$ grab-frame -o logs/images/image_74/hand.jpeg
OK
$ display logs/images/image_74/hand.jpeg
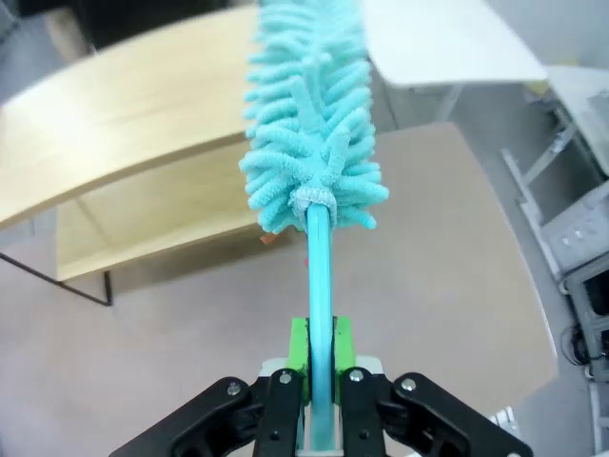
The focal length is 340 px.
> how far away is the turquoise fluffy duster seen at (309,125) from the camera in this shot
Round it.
15cm, roughly.
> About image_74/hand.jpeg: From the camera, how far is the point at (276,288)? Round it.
Roughly 58cm.
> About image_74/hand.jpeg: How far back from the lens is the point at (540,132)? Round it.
Around 175cm.
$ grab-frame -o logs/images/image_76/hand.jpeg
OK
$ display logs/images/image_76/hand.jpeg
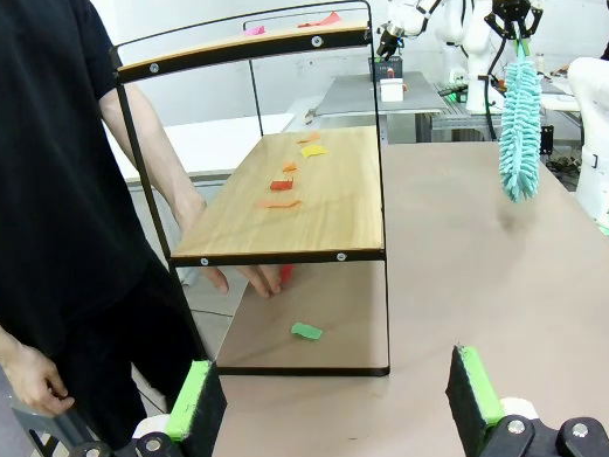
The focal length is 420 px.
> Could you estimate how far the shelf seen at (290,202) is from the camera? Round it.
46cm, roughly.
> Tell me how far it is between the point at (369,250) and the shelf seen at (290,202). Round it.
I'd say 13cm.
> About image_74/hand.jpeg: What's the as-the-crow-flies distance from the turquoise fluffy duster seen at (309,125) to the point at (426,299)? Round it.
I get 50cm.
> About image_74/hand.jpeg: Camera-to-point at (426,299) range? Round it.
It's about 57cm away.
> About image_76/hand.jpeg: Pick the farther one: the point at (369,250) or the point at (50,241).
Farther: the point at (50,241)
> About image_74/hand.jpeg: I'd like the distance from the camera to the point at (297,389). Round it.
10cm.
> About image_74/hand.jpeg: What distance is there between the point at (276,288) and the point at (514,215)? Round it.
I'd say 152cm.
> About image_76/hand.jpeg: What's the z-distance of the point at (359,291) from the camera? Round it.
Around 57cm.
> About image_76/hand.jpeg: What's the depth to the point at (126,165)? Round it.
127cm or so.
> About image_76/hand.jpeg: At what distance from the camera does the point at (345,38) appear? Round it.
Roughly 28cm.
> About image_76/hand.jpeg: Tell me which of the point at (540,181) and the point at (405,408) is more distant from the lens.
The point at (540,181), by depth.
